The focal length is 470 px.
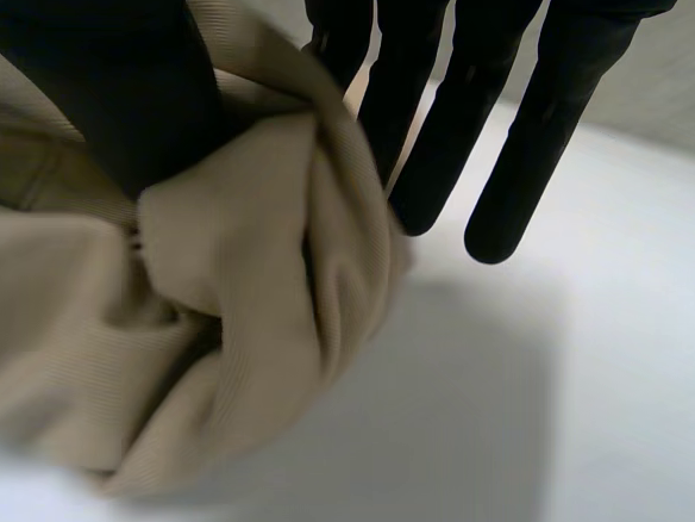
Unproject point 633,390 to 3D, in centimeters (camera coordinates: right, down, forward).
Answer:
(9.1, 4.1, 14.9)

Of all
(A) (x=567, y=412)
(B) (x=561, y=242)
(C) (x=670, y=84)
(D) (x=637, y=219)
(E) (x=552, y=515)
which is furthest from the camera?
(C) (x=670, y=84)

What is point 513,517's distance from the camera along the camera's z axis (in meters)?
0.10

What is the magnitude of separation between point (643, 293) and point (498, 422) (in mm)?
124

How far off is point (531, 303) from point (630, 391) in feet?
0.15

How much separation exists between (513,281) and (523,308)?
0.02 m

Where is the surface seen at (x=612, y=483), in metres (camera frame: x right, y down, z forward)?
(0.066, 0.056, 0.118)

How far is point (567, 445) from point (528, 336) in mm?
46

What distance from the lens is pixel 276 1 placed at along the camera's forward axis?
74.0 cm

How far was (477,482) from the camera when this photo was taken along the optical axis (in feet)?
0.36

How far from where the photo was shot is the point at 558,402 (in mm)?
139

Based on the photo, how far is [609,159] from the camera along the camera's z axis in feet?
1.39

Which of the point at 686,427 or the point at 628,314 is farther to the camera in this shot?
the point at 628,314

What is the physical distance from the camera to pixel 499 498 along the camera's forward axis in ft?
0.35

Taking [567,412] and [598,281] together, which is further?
[598,281]

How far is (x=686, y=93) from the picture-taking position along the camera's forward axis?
521 mm

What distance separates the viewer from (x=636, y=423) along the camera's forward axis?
0.14 m

